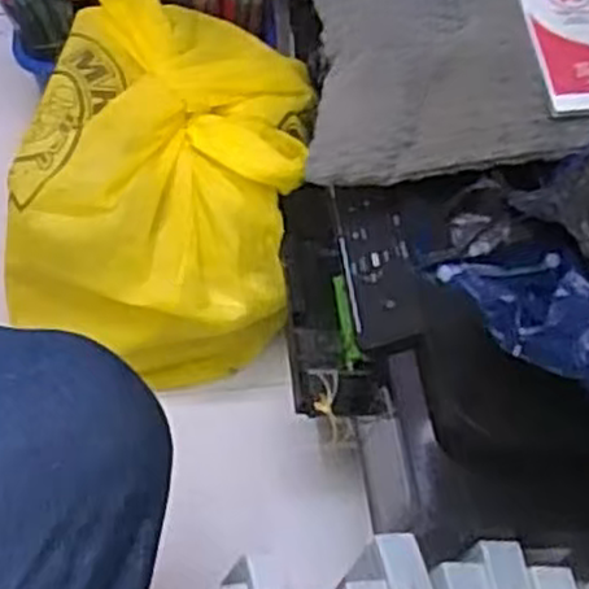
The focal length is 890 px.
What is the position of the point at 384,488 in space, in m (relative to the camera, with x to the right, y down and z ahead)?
(0.066, 0.146, 0.727)

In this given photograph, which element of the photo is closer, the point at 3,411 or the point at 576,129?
the point at 3,411

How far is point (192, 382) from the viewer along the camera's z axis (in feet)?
2.859

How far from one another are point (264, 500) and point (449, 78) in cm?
42.3

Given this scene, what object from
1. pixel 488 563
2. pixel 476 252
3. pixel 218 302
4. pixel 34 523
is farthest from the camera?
pixel 218 302

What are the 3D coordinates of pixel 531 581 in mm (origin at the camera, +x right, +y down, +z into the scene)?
(141, 172, 601)

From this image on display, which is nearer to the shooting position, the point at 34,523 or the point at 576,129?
the point at 34,523

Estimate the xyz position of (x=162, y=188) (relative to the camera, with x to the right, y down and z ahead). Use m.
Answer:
(-0.112, -0.090, 0.747)

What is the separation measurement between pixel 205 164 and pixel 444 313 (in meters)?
0.255

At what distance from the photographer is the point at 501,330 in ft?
1.565

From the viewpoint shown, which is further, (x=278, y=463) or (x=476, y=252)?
(x=278, y=463)

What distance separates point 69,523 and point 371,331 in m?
0.293

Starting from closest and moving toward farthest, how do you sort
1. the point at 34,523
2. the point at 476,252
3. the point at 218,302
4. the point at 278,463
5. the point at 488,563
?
the point at 34,523
the point at 476,252
the point at 488,563
the point at 218,302
the point at 278,463

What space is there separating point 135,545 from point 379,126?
346 millimetres

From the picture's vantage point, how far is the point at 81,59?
80.2 centimetres

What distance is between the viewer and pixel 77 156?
28.83 inches

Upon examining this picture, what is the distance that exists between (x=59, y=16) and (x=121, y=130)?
12.09 inches

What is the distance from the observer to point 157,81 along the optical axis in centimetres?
79.6

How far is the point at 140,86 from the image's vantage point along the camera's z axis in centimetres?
78.7

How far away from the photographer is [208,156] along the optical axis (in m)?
0.764

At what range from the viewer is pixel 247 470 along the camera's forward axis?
859 mm

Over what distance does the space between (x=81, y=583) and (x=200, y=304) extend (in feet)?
1.139

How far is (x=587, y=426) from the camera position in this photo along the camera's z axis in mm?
579
